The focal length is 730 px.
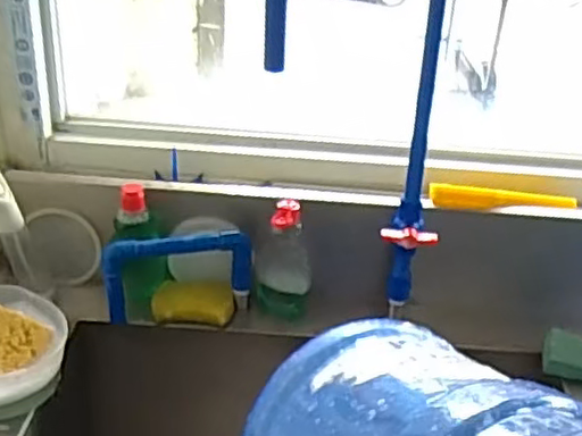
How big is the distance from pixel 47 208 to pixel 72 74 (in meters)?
0.32

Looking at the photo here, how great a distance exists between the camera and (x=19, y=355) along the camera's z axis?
2.535 feet

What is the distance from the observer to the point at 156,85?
1284 mm

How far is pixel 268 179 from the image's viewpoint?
99.0 centimetres

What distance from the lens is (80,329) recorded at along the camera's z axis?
962 millimetres

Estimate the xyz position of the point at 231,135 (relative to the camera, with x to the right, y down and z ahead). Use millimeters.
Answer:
(-82, -114, 1015)

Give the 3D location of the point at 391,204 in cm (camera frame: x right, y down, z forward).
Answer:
(12.7, -1.6, 92.1)

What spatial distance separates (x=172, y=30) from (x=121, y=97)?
0.15 meters

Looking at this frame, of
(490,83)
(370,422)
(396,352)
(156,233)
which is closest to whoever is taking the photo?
(370,422)

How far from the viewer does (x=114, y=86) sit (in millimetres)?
1230

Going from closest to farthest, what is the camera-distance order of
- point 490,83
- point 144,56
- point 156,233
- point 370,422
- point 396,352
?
point 370,422, point 396,352, point 156,233, point 144,56, point 490,83

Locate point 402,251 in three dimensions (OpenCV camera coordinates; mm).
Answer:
(135, 40, 881)

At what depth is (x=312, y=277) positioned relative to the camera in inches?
36.51

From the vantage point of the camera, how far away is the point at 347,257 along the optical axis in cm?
93.7

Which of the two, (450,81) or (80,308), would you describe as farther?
(450,81)

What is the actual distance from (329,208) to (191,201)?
17.4cm

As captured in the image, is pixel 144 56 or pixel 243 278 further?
pixel 144 56

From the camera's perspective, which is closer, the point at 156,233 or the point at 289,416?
the point at 289,416

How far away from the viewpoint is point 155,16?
48.71 inches

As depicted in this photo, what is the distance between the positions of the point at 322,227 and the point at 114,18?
534 mm

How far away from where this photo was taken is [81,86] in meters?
1.18

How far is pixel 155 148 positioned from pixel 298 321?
294 mm

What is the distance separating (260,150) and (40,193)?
285 mm
